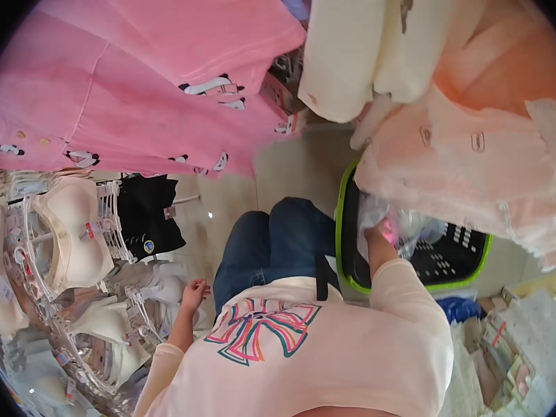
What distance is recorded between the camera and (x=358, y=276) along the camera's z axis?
1.764ft

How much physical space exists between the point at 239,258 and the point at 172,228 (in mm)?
406

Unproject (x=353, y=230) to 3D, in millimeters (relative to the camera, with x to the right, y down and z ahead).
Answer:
(189, 54, 510)

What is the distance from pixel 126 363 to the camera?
0.43 metres

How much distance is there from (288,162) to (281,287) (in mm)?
628

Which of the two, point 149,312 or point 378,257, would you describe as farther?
point 149,312

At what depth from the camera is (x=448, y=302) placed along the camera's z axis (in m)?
0.74

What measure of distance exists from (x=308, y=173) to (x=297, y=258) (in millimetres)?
521

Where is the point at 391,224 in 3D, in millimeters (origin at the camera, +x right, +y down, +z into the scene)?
(378, 51, 641)

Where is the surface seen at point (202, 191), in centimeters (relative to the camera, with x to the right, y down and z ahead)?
(-41.5, -9.3, 113.1)

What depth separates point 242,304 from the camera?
1.060 ft

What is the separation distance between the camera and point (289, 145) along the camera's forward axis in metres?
0.89

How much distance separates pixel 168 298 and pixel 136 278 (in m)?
0.19

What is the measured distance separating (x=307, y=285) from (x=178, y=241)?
600 millimetres

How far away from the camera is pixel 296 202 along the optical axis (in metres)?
0.64

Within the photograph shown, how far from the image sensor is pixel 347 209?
52.3 centimetres

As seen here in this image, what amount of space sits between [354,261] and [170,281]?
0.68 metres

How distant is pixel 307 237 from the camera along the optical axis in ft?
1.79

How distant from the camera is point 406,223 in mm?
665
